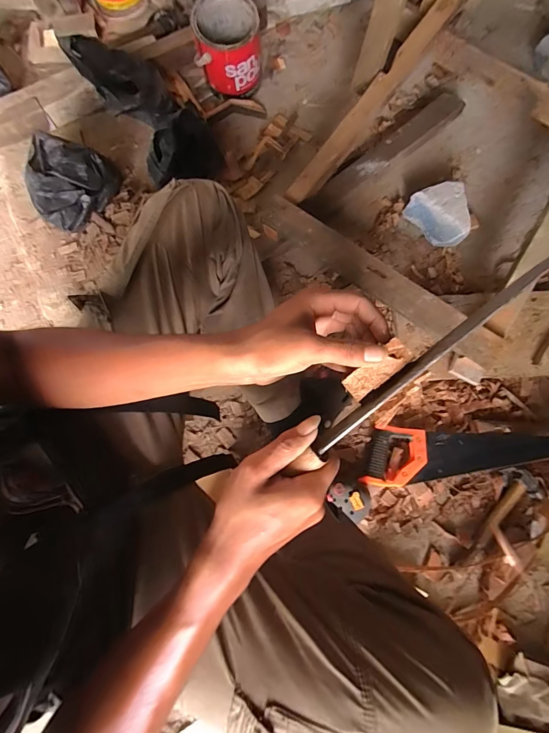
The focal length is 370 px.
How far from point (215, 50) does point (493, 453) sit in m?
1.042

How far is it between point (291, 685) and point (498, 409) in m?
0.653

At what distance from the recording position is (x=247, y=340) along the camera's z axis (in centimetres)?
30.7

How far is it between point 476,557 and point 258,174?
38.05 inches

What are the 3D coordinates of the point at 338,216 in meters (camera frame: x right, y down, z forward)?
(0.154, -0.361, 0.852)

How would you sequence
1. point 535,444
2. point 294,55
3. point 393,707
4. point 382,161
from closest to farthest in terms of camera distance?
1. point 393,707
2. point 535,444
3. point 382,161
4. point 294,55

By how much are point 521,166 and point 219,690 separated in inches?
46.10

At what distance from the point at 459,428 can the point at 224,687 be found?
61.4 centimetres

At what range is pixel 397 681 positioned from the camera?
326 millimetres

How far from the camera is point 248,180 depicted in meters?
0.886

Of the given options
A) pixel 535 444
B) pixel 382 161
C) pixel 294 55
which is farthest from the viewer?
pixel 294 55

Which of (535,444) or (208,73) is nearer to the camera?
(535,444)

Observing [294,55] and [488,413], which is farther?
[294,55]

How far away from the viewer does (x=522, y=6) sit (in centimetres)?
98.4

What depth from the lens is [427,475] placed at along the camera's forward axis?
0.728 metres

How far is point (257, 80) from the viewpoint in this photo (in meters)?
0.914

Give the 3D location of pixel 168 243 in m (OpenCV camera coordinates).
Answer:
(-0.139, -0.166, 0.491)

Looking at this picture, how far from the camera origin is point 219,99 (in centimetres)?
91.5

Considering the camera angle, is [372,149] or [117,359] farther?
[372,149]

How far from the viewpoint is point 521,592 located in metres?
0.720

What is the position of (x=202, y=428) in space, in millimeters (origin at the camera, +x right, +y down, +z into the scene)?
(-149, 126, 795)

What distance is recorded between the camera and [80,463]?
40.0 cm

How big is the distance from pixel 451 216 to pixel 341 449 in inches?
22.15
